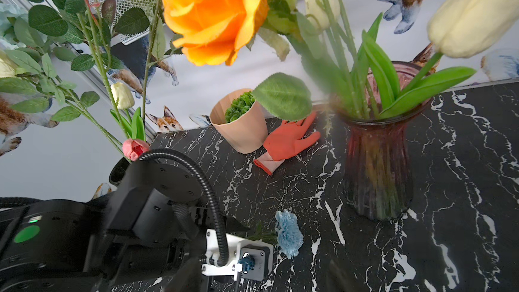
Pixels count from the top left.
How far off is the small blue frilly bloom at (x=289, y=237) from the hand's fingertips? Answer: about 0.250 metres
